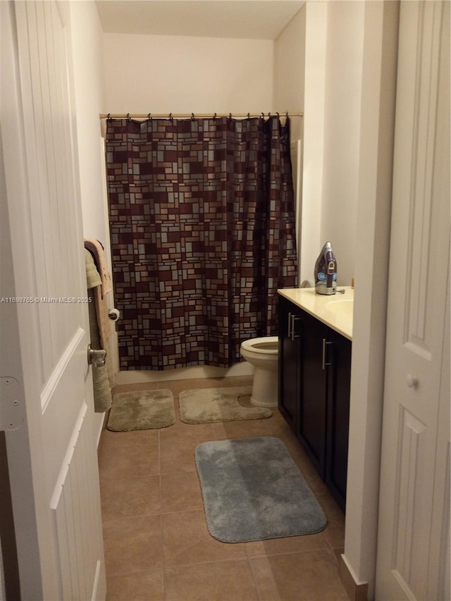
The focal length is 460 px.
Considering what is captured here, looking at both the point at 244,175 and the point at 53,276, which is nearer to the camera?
the point at 53,276

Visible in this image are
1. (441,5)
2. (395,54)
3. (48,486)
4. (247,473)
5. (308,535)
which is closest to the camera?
(48,486)

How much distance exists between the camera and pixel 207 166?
3412mm

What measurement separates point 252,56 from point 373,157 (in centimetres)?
293

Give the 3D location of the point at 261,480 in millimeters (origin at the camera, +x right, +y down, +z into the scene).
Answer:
(183, 908, 2326)

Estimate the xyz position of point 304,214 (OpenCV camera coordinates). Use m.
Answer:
(0.60, -0.65, 3.49)

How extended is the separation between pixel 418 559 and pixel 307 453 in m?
1.07

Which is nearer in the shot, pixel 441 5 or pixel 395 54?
pixel 441 5

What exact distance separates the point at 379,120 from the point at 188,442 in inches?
81.7

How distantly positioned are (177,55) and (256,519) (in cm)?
343

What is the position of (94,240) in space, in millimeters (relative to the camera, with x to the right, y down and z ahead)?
(-633, -290, 2229)

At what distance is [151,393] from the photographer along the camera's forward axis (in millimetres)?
3461

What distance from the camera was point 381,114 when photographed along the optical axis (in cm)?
132

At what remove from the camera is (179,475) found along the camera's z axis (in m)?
2.41

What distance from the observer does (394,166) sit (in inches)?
52.4

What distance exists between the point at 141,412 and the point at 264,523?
4.53 ft

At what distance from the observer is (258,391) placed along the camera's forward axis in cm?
323

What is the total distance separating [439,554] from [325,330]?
103cm

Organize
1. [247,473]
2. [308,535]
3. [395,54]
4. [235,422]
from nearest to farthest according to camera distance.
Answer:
1. [395,54]
2. [308,535]
3. [247,473]
4. [235,422]

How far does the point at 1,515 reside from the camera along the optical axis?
79 cm

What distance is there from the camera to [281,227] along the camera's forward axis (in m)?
3.51

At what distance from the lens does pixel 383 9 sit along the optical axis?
4.17 feet

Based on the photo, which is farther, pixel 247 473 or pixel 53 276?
pixel 247 473
